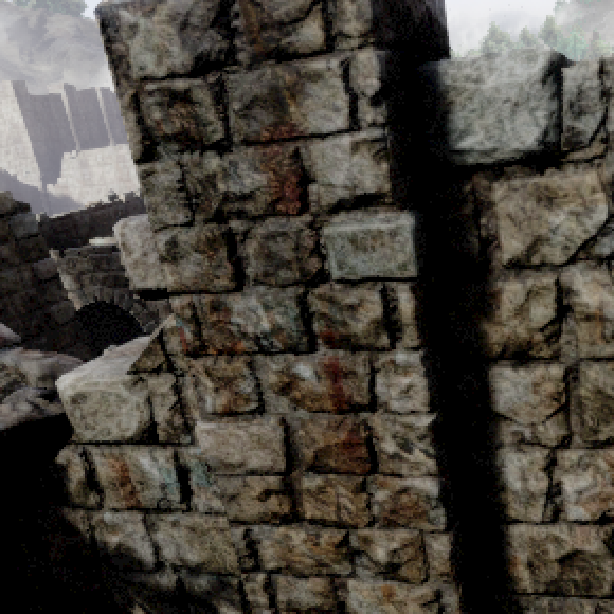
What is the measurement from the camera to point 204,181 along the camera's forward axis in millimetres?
3308

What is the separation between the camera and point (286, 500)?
12.1ft

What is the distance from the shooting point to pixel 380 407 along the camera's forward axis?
3.29 metres

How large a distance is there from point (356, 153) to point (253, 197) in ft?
1.82

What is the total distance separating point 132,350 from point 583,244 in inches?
122

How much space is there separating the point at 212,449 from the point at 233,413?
0.85 ft

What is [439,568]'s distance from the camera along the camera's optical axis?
135 inches

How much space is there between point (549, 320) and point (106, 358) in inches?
115

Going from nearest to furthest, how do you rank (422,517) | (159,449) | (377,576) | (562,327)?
(562,327)
(422,517)
(377,576)
(159,449)

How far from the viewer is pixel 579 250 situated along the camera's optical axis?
3.00m

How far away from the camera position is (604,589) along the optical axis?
11.3 ft

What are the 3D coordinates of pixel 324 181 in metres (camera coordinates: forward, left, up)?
(3.06, -0.10, 0.56)

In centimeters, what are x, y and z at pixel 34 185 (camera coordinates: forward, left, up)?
(5155, 1819, 833)

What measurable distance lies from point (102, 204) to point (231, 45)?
79.5 feet

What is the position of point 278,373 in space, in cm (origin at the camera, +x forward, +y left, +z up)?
(347, 12, -34)

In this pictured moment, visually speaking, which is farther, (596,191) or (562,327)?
(562,327)

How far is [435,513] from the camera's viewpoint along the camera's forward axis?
11.0 feet

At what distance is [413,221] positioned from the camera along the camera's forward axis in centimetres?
296

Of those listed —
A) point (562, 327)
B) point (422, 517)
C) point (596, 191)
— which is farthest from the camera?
point (422, 517)

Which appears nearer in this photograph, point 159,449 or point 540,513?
point 540,513

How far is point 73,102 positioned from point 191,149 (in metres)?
56.3

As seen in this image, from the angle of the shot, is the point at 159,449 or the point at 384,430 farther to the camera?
the point at 159,449

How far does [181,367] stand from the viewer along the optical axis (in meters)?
4.15
